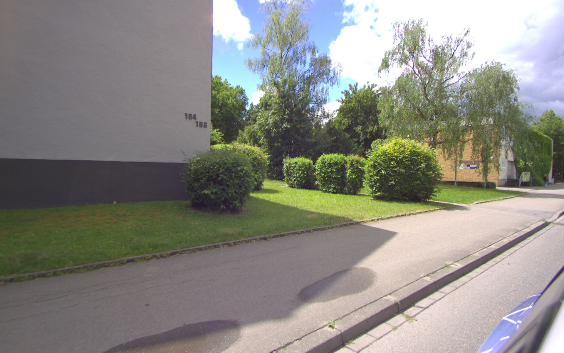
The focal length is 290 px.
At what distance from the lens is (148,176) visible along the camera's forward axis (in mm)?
8344

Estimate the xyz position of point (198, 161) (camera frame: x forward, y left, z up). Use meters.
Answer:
(7.53, 2.05, 0.29)

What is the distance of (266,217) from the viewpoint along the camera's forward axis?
7.36 m

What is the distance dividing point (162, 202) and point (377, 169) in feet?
28.6

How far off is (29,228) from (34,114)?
10.1ft

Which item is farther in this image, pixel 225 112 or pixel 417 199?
pixel 225 112

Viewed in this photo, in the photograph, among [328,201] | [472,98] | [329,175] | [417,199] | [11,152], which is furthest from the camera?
[472,98]

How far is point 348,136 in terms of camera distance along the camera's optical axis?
1125 inches

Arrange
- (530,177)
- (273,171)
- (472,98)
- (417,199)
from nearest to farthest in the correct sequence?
(417,199) → (472,98) → (273,171) → (530,177)

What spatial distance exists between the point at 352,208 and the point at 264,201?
293cm

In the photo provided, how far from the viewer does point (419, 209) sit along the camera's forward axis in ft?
33.6

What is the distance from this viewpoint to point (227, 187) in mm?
7281

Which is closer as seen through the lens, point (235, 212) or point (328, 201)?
point (235, 212)

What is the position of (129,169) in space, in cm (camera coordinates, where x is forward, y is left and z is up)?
(803, 409, 9)

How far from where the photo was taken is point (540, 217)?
9540 mm

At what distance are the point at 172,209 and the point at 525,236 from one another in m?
8.60

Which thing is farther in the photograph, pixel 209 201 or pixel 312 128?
pixel 312 128

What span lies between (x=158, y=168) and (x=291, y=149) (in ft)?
66.1

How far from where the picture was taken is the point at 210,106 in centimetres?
948

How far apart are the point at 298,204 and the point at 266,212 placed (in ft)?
7.27

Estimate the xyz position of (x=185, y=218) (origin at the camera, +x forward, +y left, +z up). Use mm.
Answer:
(6471, 2052, -957)

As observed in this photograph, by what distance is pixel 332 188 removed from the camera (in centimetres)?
1575

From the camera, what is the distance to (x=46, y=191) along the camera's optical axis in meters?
6.93
